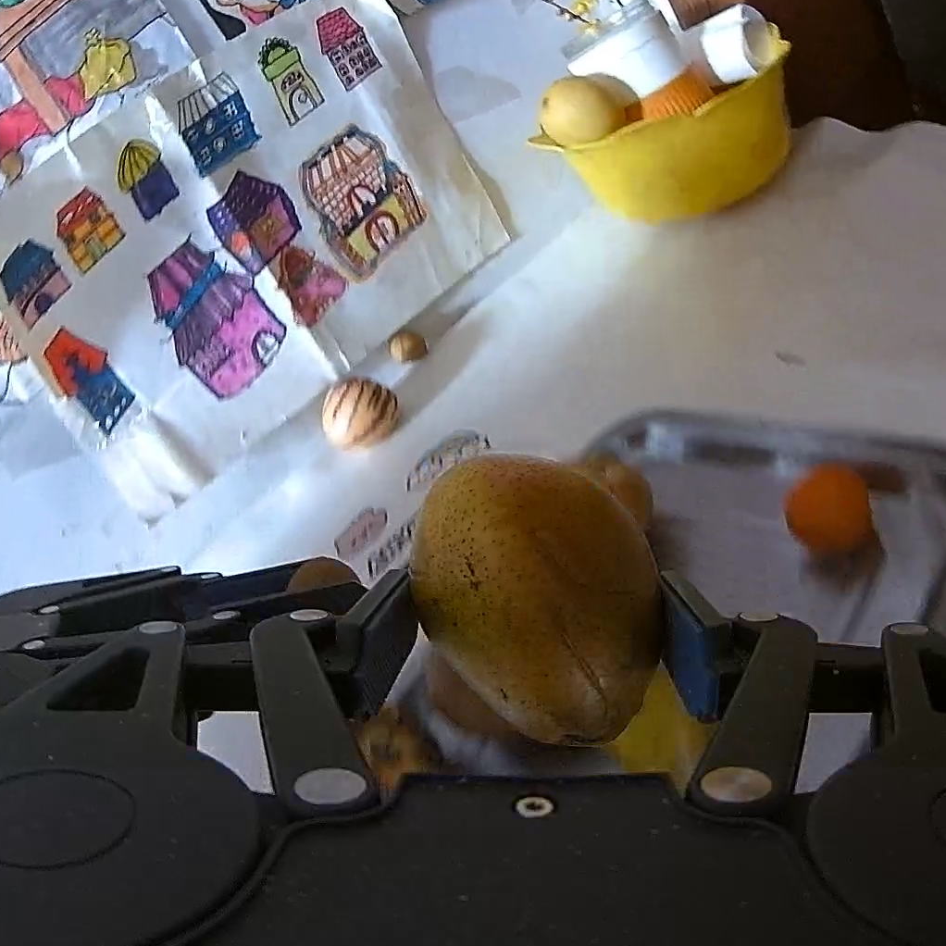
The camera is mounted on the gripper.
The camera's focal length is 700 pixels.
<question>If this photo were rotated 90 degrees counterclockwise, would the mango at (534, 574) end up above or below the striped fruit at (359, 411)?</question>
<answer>above</answer>
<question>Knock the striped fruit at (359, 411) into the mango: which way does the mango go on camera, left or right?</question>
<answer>right</answer>
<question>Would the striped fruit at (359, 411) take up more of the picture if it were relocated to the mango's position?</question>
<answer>yes</answer>
